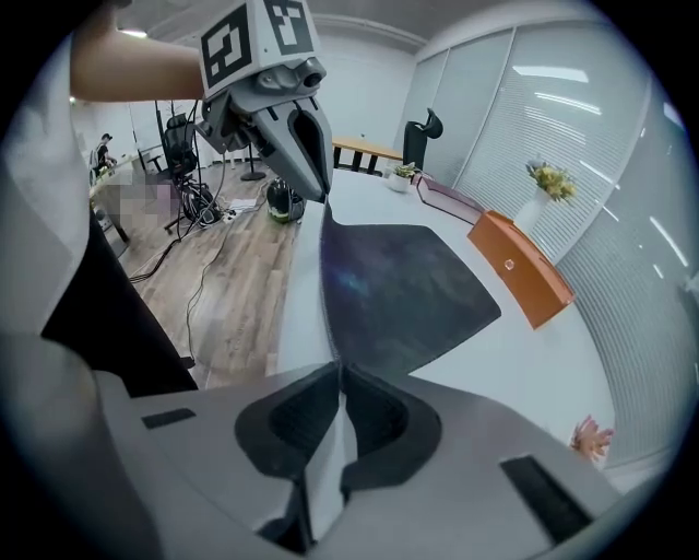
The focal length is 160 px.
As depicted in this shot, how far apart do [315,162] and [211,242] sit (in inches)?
59.77

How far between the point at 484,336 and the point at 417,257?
0.136 m

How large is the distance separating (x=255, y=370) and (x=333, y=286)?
0.817 m

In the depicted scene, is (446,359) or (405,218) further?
(405,218)

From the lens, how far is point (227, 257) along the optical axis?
1093 millimetres

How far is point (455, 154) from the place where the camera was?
116.7 cm

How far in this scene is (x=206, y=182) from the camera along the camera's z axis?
1962 millimetres

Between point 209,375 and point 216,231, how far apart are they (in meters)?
1.232

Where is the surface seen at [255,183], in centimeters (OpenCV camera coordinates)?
(-131.8, -141.8, 198.7)

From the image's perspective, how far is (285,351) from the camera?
11.9 centimetres

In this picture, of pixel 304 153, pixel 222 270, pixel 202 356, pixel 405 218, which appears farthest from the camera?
pixel 222 270

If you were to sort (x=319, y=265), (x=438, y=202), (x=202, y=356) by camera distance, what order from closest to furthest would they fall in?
(x=319, y=265), (x=438, y=202), (x=202, y=356)

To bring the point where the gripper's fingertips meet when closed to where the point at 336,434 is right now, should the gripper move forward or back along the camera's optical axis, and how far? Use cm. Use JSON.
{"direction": "back", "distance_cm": 1.9}

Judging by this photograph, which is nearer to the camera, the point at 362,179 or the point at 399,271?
the point at 399,271

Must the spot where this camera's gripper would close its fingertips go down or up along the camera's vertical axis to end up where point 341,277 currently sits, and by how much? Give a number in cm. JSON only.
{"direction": "up", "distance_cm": 5.8}

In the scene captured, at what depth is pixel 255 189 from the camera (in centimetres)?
185.1

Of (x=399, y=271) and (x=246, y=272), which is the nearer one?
(x=399, y=271)

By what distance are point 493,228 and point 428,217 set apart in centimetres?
14.4

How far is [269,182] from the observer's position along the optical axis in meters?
2.056

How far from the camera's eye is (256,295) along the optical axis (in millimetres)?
954

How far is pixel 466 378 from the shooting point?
0.124 meters

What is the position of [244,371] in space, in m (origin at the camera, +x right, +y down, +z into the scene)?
(-0.509, 0.446, 0.681)

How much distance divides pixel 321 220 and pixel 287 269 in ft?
3.181

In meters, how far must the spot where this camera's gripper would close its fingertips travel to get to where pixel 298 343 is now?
0.036

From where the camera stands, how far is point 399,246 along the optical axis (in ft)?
0.764

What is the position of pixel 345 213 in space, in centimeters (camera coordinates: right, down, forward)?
(-0.1, -11.6, 26.9)

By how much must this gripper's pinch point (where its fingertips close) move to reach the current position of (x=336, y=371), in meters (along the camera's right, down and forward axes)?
(0.001, 0.007, -0.004)
